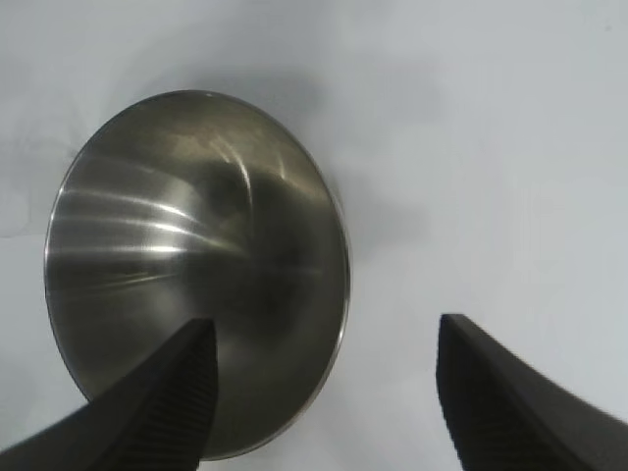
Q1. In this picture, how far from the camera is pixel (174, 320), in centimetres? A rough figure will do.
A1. It's about 35 cm away.

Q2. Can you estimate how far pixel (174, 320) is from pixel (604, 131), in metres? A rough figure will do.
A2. The distance is about 0.30 m.

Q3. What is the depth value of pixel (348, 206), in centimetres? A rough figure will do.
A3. About 34 cm.

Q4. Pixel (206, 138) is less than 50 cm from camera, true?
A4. Yes.

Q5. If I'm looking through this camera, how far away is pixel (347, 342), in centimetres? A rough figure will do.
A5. 34 cm.

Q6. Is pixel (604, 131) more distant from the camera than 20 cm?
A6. Yes.

